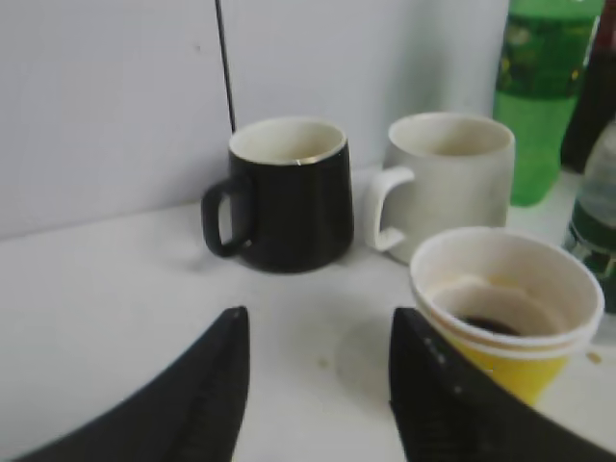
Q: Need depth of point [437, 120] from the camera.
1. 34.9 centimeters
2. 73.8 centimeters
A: 1
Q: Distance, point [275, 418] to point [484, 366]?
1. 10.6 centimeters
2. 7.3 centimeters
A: 1
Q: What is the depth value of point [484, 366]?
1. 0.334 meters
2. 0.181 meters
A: 2
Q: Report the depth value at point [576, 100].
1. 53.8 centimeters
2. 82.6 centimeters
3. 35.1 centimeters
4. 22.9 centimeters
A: 3
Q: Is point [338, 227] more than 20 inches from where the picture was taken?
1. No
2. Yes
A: 1
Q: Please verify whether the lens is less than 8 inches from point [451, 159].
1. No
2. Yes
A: 1
